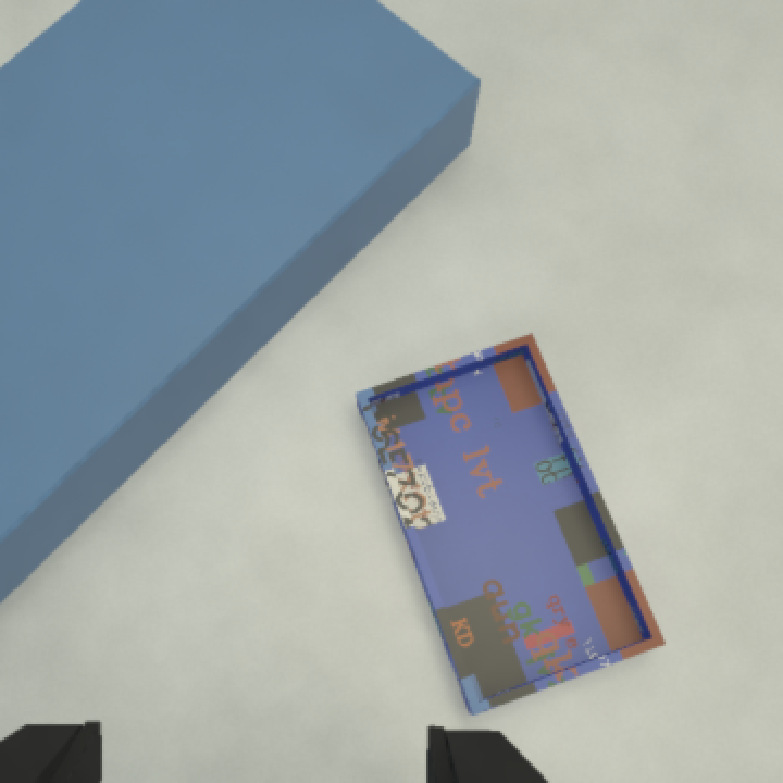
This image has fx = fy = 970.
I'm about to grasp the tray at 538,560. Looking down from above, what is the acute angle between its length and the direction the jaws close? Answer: approximately 70°
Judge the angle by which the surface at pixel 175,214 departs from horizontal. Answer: approximately 0°
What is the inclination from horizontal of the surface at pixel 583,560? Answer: approximately 0°
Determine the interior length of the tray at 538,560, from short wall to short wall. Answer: approximately 7 centimetres
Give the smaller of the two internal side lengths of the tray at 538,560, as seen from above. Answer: approximately 4 centimetres
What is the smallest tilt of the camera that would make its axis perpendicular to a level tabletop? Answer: approximately 17°
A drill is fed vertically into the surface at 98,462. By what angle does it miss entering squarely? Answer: approximately 89°
